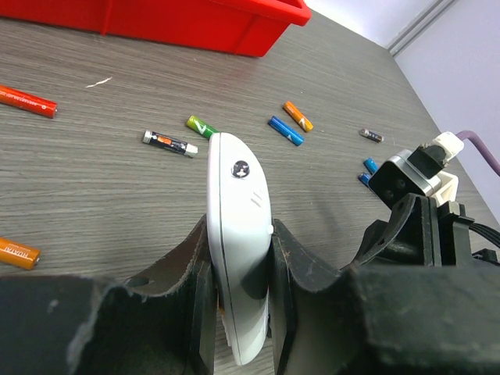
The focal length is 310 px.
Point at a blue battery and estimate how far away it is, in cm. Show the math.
Location: (287, 132)
Endpoints: (270, 118), (302, 143)
Size in pixels = √((302 − 270)² + (143 − 118)²) = 41 px
Physical size ≈ 4.3 cm
Distance = focal length × physical size ÷ size in pixels = 310 × 4.3 ÷ 41 = 32.5 cm
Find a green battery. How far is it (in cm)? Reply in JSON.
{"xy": [201, 128], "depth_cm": 26.1}
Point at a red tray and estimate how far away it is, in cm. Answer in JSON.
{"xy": [233, 26], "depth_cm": 31.0}
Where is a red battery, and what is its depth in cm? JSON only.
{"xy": [11, 97], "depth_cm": 18.6}
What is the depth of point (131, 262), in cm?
18.4
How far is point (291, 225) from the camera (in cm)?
27.3
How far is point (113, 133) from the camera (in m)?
0.22
